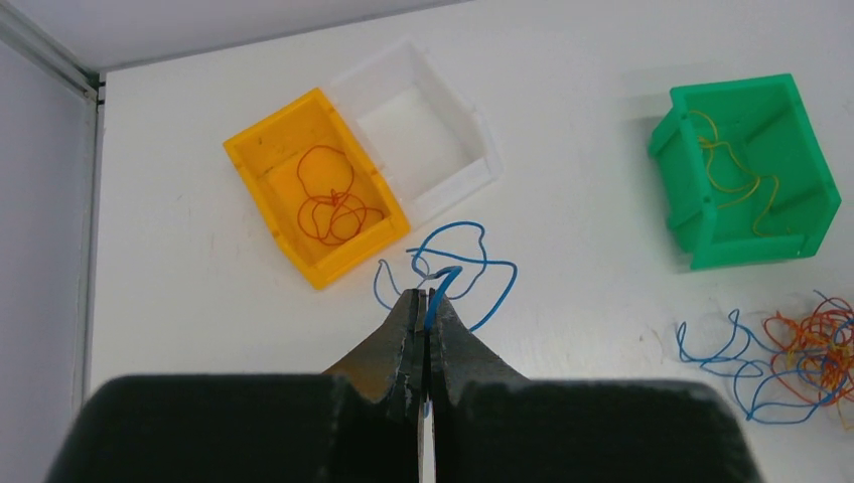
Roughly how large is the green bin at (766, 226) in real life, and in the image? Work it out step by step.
Actual size ~ 18.4 cm
Opposite edges: (733, 81), (755, 262)
Size in pixels = sqrt((755 - 733)**2 + (262 - 81)**2) = 182 px
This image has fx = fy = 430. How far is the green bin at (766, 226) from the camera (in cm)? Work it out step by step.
Depth = focal length * actual size / size in pixels = 430 * 18.4 / 182 = 43.5 cm
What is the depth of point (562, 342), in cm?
45.6
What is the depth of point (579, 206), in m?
0.497
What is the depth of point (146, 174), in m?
0.537
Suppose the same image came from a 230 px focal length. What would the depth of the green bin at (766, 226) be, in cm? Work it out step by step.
Depth = focal length * actual size / size in pixels = 230 * 18.4 / 182 = 23.3 cm
